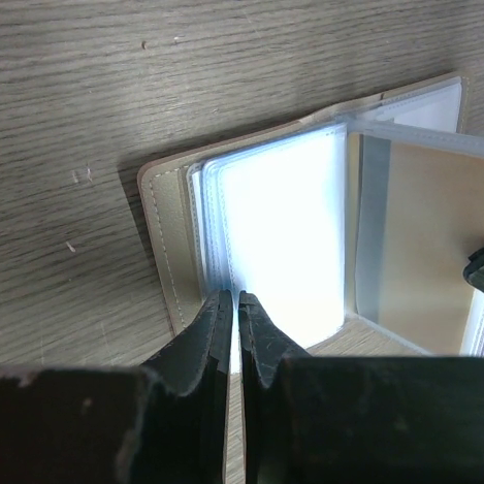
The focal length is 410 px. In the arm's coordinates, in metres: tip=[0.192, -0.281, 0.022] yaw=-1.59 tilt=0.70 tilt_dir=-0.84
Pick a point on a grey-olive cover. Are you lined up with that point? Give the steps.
Grey-olive cover: pixel (164, 217)
Where the gripper would land if lowered vertically: (221, 289)
Gap right in the image ≈ -0.022 m
Gap up in the image ≈ 0.035 m
Image right, in the arm's axes = (cos(yaw), sin(yaw)) = (cos(-1.59), sin(-1.59)) = (-0.019, -1.000)
Image up, in the arm's axes = (-sin(yaw), cos(yaw)) = (1.000, -0.019)
Move = gap right × image right + gap up × image up = -0.022 × (-0.019, -1.000) + 0.035 × (1.000, -0.019) = (0.035, 0.021) m
Goal = tip + move = (0.192, -0.281) + (0.035, 0.021) = (0.227, -0.260) m
Distance to move = √(0.035² + 0.021²) = 0.041 m
Lined up (within 0.02 m)? 0.041 ≥ 0.02, so no
